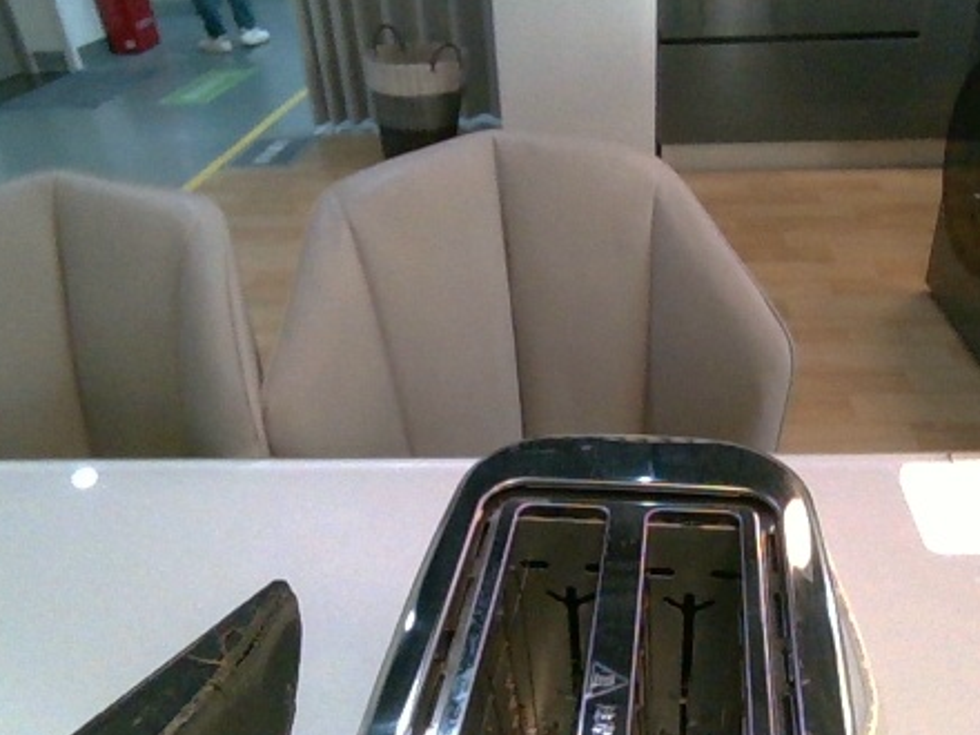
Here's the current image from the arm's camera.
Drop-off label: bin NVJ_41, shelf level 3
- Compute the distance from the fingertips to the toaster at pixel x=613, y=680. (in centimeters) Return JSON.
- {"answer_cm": 19}
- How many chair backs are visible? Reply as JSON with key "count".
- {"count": 2}
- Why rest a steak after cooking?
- Resting lets the juices settle so that less runs out when the steak is cut.
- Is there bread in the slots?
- No, they're empty.
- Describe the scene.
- A shiny metal toaster sits on a white table, with a dark gripper tip at the lower left. Padded beige chairs stand behind the table. Further back are a wood-look floor, a two-tone basket and someone's legs on a blue-grey floor.
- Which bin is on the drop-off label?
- The drop-off label says bin NVJ_41.
